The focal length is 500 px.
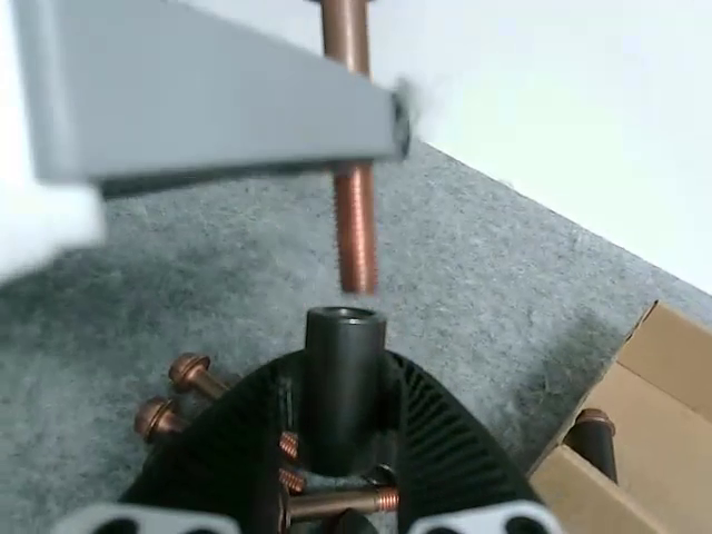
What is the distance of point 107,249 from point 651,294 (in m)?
0.369

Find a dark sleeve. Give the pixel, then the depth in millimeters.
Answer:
(345,361), 113 millimeters

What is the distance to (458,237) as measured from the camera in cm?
37.0

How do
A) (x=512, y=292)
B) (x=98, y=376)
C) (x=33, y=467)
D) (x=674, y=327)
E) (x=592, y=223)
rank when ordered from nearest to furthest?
(x=33, y=467), (x=98, y=376), (x=674, y=327), (x=512, y=292), (x=592, y=223)

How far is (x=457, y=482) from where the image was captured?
8.4cm

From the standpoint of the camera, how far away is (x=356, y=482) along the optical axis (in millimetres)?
209

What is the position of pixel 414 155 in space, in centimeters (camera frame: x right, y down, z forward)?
(4.0, -10.1, 44.8)

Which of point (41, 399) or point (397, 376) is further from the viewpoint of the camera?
point (41, 399)

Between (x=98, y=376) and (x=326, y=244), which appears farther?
(x=326, y=244)

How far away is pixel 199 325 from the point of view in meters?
0.250

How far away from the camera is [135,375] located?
222mm

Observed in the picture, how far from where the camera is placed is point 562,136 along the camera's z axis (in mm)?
409

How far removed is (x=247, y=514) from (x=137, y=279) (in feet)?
0.706

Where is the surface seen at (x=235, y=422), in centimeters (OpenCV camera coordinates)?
(-2.6, 2.9, 9.6)

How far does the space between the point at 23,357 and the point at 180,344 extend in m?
0.063

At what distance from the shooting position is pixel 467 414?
0.101 m

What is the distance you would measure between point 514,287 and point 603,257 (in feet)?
0.353

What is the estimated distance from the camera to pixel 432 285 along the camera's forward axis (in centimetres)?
32.0
